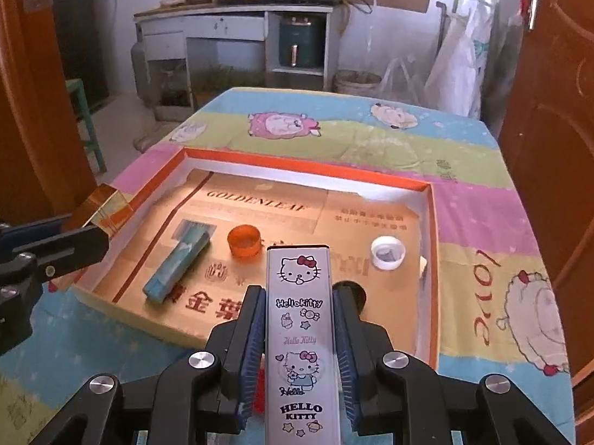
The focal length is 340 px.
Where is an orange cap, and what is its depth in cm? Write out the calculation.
Location: (243, 240)
Edge pixels: (244, 224), (244, 258)
Span in the image = 258 - 224 = 34 px
True span: about 3.1 cm
Distance = focal length * true span / span in the image = 340 * 3.1 / 34 = 31.0 cm
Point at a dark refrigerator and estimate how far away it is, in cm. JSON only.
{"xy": [65, 10], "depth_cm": 172.9}
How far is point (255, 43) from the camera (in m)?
1.844
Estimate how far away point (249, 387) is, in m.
0.080
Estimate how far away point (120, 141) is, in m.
1.864
